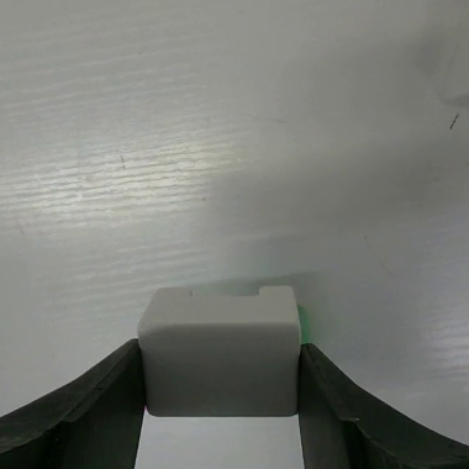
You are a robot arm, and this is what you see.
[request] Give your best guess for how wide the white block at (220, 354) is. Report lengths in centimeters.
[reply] 4.3 cm or so.
